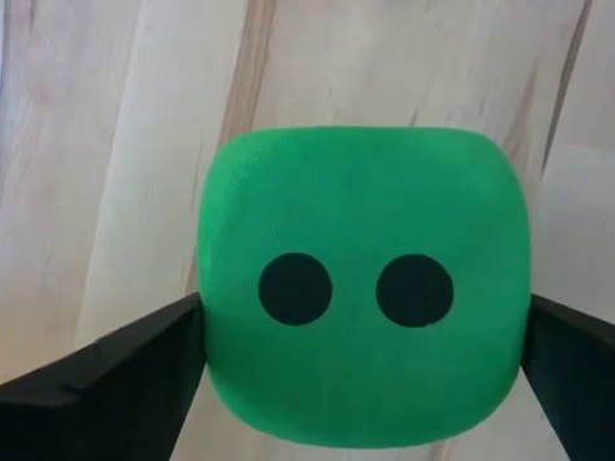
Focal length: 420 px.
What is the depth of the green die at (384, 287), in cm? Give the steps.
True size ≈ 7.3 cm
Opposite edges: (200, 287), (528, 287)
Apparent size = 528 - 200 = 328 px
Distance from the camera = focal length * true size / apparent size = 420 * 7.3 / 328 = 9.3 cm
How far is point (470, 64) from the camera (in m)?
0.16
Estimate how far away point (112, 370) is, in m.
0.07
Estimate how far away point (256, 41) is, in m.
0.17
